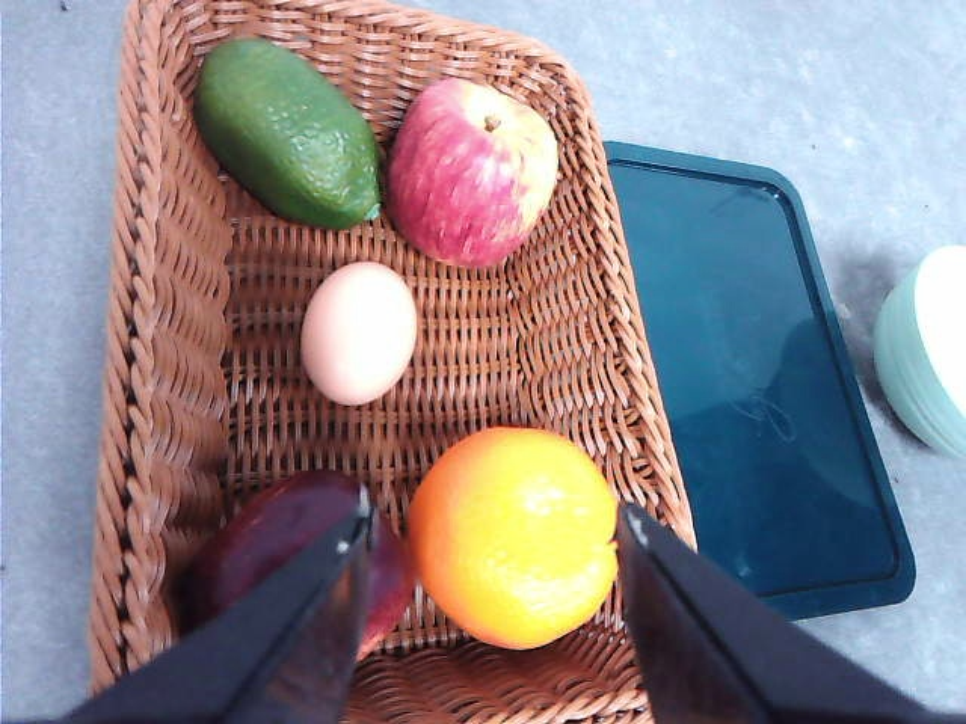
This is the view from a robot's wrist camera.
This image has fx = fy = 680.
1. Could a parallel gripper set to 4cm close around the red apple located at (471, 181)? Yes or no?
no
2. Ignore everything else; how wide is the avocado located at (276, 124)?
~5.4cm
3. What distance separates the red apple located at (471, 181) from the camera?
~26.9cm
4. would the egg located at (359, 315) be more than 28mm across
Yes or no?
yes
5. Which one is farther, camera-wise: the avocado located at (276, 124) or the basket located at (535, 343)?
the basket
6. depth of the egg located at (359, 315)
~25.6cm
